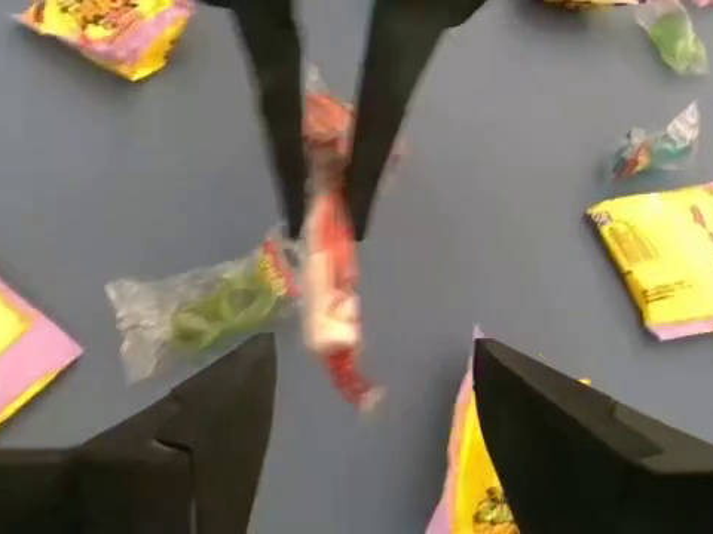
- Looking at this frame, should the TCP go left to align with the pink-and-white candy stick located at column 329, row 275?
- yes
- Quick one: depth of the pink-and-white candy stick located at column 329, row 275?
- 10.9 cm
